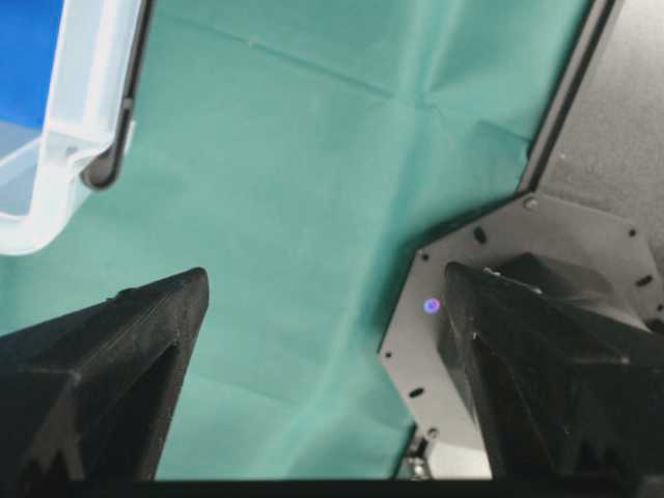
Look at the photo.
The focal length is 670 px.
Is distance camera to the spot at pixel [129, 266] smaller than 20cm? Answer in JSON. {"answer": false}
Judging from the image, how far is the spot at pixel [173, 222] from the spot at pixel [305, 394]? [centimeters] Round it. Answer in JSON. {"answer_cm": 16}
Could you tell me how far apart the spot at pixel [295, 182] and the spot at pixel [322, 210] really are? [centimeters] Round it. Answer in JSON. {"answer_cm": 3}
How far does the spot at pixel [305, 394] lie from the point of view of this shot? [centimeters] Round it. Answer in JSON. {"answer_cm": 51}
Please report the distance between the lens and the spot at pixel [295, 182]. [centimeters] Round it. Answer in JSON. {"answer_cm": 45}
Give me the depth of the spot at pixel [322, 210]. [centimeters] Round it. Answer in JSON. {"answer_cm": 46}
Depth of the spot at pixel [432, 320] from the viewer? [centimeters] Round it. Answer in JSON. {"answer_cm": 48}
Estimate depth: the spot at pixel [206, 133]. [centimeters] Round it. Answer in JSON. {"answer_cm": 44}
